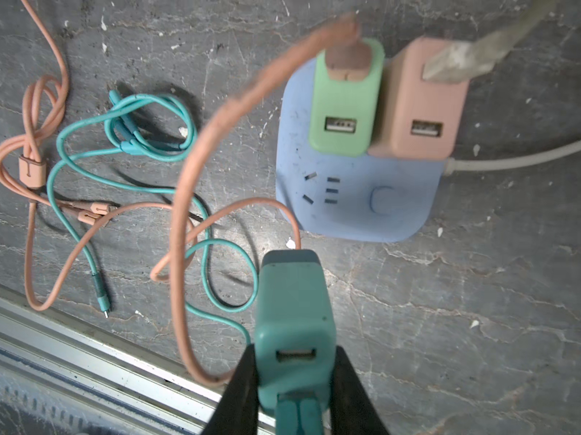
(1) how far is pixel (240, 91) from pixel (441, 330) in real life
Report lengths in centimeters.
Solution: 23.2cm
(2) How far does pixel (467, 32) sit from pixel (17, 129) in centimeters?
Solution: 33.3cm
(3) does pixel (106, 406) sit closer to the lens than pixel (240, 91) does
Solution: no
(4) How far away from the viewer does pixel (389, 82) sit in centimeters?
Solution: 9.8cm
